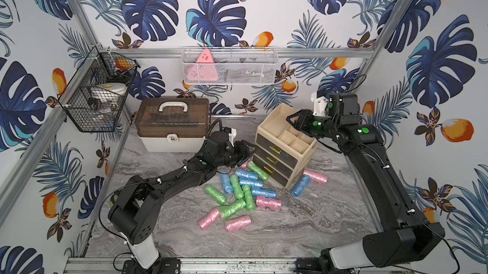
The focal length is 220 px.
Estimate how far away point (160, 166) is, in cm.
103.6
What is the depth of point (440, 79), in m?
0.671
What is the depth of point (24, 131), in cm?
60.9
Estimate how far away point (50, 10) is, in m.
0.706
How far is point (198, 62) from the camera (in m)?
0.925
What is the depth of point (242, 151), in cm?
74.5
